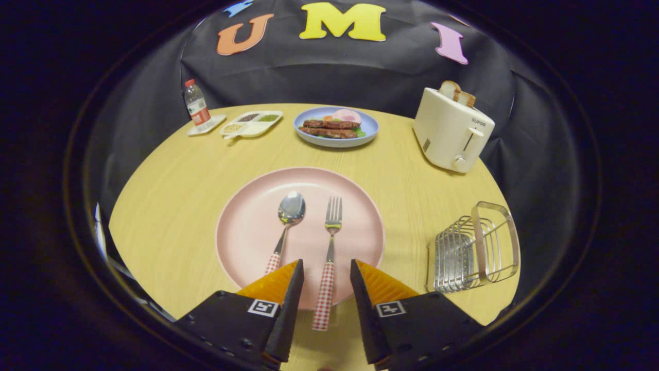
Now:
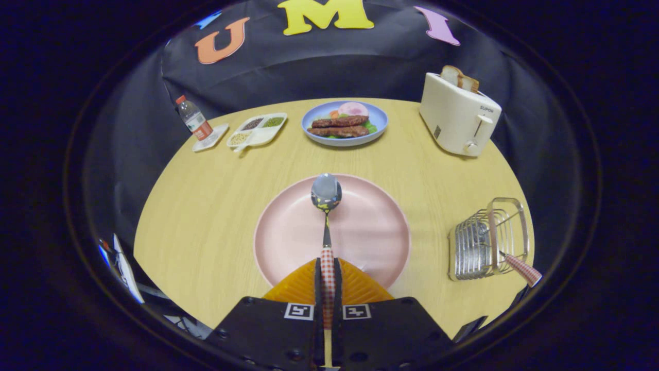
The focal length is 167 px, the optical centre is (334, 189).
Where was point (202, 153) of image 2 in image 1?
[195, 137]
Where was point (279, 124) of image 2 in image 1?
[273, 120]
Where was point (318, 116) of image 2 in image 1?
[311, 117]
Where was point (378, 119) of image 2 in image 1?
[369, 127]
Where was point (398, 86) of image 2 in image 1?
[396, 102]
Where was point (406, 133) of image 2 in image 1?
[396, 143]
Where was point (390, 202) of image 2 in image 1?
[367, 202]
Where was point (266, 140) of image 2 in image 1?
[257, 133]
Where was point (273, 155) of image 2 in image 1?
[260, 147]
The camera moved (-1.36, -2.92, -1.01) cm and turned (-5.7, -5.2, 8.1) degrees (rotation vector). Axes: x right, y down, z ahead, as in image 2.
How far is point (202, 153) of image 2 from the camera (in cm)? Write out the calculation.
In image 1: (195, 137)
Lens distortion: too large to triangulate
Depth by eye ≈ 38.4 cm
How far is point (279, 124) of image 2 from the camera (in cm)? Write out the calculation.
In image 1: (273, 120)
Lens distortion: too large to triangulate
Depth by eye ≈ 37.8 cm
